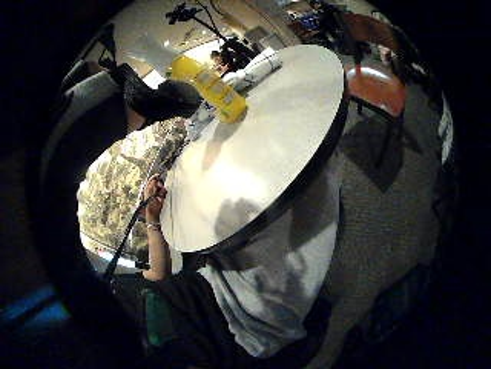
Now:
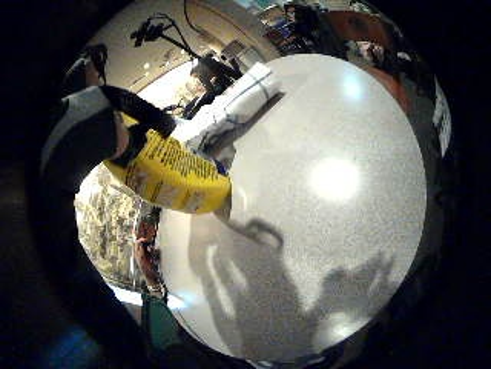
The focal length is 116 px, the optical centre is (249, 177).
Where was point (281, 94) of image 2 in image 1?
[281, 67]
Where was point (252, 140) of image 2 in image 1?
[259, 89]
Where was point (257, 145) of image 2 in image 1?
[261, 90]
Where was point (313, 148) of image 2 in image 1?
[288, 84]
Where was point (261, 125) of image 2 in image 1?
[267, 83]
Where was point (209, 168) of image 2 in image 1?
[232, 95]
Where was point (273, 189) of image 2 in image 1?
[266, 102]
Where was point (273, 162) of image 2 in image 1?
[268, 93]
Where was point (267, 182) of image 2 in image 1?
[264, 100]
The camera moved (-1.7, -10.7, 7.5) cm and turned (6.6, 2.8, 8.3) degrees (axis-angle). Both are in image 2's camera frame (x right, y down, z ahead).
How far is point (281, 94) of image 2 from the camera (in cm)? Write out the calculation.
In image 1: (281, 67)
Lens distortion: too large to triangulate
Depth: about 13.2 cm
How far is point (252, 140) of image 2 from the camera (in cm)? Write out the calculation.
In image 1: (259, 89)
Lens distortion: too large to triangulate
Depth: about 13.6 cm
